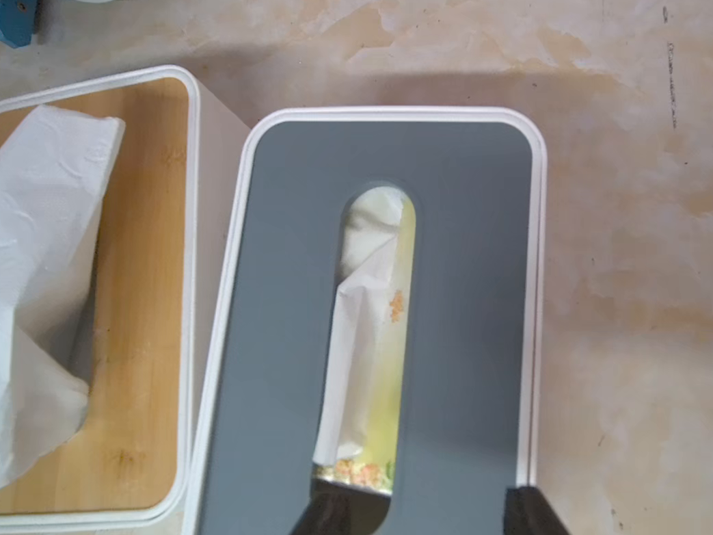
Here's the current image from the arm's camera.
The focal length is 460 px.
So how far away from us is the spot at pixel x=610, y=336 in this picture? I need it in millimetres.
Depth: 196 millimeters.
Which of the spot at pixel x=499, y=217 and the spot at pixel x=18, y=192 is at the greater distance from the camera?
The spot at pixel x=18, y=192, by depth.
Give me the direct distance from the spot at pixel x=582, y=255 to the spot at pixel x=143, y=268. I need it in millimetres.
Best guess: 194 millimeters.
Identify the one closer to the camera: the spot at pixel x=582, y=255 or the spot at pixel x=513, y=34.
Going with the spot at pixel x=582, y=255.
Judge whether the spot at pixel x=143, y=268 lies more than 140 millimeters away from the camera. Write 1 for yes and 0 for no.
1
